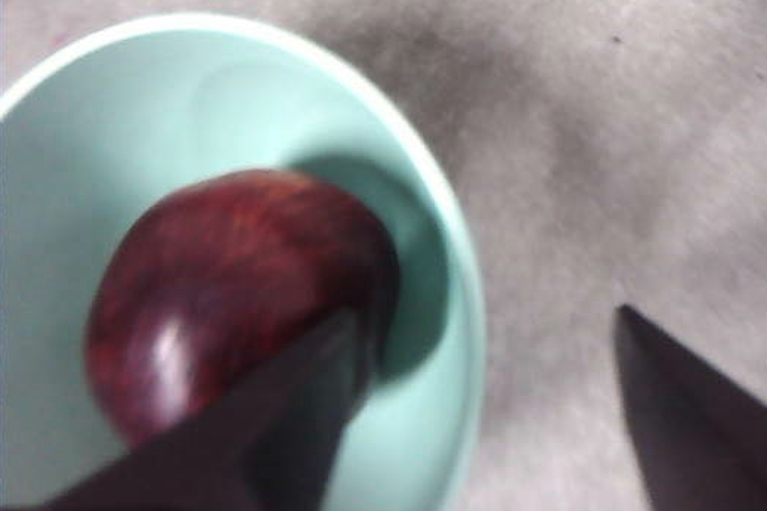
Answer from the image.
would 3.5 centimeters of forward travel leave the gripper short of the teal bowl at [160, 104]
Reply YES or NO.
YES

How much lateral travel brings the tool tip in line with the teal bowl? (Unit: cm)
7.6 left

